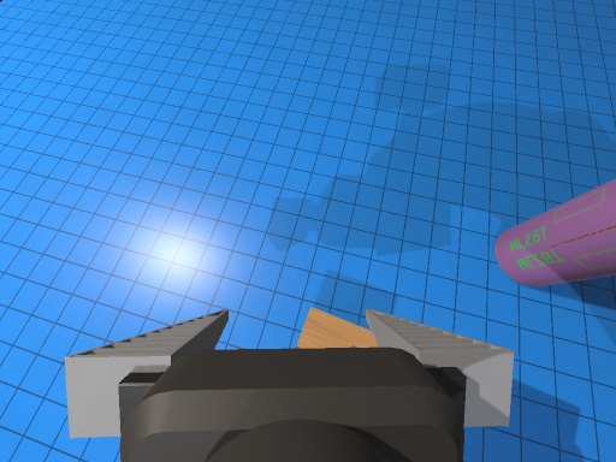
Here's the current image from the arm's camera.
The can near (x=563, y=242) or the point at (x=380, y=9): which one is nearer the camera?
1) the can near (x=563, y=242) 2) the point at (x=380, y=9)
1
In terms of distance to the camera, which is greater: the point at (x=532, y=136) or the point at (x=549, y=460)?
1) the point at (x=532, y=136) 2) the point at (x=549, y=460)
1
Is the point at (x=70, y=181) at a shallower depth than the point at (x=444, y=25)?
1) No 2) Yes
2
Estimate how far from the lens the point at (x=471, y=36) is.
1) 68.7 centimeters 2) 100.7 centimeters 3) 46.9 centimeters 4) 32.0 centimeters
4
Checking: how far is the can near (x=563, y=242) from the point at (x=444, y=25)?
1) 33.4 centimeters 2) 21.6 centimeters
1
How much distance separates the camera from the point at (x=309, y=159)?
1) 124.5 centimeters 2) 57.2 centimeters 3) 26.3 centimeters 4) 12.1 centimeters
3
